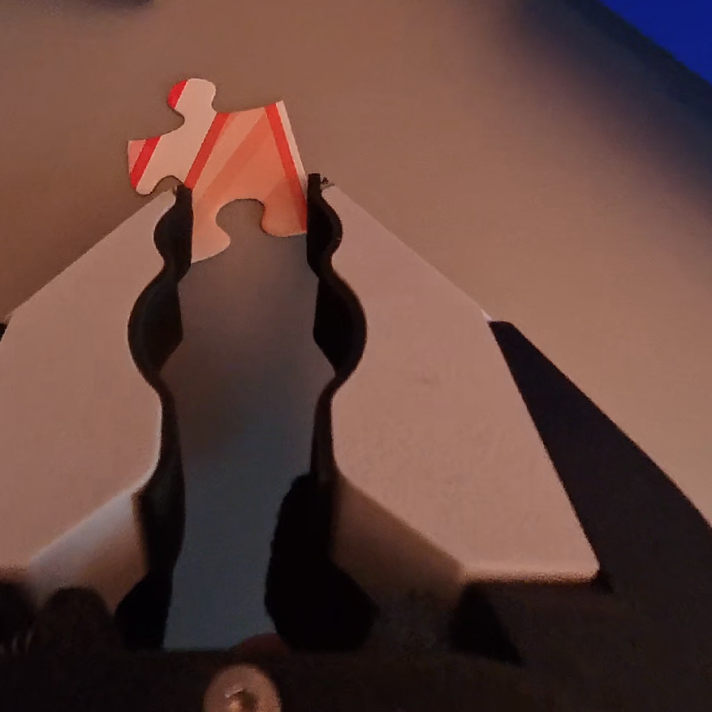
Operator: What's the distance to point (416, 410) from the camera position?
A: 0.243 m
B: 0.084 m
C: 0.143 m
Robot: B
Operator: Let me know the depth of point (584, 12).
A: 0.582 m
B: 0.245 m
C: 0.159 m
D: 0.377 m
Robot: C
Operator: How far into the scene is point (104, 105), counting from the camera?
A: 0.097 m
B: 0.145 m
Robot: B
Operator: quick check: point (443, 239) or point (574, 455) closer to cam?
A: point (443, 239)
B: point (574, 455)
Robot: B
